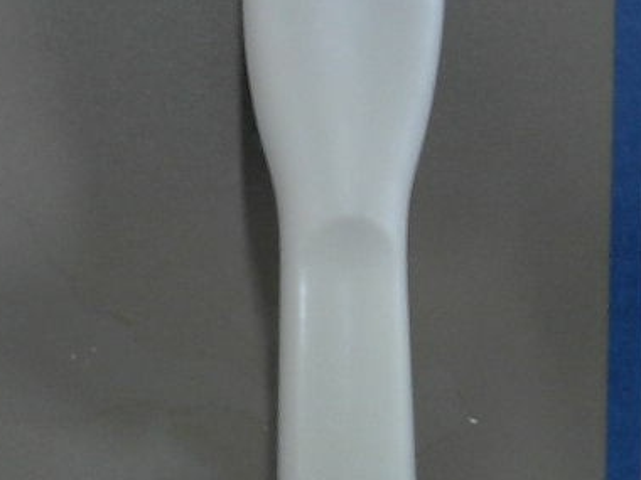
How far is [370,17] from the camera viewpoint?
135 mm

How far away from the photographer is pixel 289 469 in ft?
0.441

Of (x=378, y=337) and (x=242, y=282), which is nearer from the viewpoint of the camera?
(x=378, y=337)

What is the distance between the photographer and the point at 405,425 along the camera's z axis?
13.6 cm

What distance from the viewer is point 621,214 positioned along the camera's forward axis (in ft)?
0.683

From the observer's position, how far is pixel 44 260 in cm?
19.5

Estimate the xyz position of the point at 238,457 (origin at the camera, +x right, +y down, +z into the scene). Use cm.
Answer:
(-2.1, 5.6, 20.4)

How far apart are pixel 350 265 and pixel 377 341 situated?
1.3 cm

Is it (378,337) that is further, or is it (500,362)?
(500,362)

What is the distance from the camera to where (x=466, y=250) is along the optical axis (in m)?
0.205

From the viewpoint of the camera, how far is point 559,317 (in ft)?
0.686

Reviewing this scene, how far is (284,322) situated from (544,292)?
95 mm

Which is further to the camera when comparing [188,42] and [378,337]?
[188,42]

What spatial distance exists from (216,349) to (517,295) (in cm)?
7.9

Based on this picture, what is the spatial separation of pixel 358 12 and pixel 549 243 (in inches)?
3.88

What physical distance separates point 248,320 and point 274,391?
2.0 cm

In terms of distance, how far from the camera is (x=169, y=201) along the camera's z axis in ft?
0.644

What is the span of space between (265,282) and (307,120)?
0.243ft

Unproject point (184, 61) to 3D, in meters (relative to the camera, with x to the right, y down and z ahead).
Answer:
(-0.034, -0.045, 0.193)

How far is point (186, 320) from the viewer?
200 millimetres

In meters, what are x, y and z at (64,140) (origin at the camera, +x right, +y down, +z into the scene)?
(-0.064, -0.025, 0.192)
